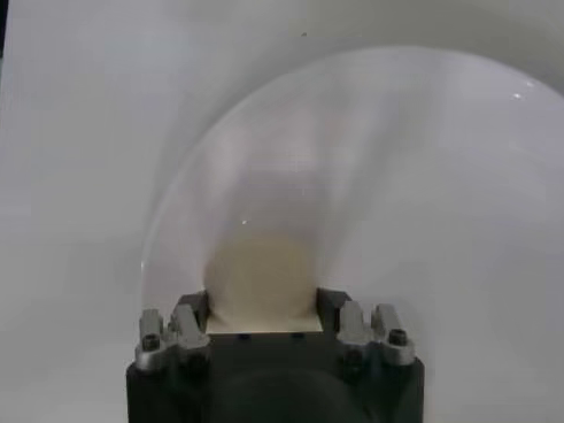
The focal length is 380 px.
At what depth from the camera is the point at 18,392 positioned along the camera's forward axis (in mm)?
245

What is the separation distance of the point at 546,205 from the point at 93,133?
303 millimetres

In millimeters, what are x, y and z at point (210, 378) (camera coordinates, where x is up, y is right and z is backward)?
(-62, -27, -138)

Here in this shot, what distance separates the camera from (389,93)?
244 mm

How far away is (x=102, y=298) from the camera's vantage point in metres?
0.25

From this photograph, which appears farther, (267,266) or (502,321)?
(502,321)

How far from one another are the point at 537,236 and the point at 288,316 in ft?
0.57

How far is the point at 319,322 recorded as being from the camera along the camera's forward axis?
0.22m

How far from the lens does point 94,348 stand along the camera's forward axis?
24.9 centimetres

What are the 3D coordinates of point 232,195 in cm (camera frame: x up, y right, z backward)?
(1.0, -3.2, -24.4)

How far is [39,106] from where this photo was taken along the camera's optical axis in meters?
0.25

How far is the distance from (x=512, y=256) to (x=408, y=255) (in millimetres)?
68

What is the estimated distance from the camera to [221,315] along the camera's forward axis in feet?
0.70

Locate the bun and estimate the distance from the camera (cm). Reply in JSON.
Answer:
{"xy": [265, 279], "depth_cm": 22.2}

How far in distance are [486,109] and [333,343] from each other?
0.18 metres

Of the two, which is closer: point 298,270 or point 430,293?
point 298,270

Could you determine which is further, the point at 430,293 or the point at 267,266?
the point at 430,293

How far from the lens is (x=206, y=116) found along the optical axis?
25.4cm
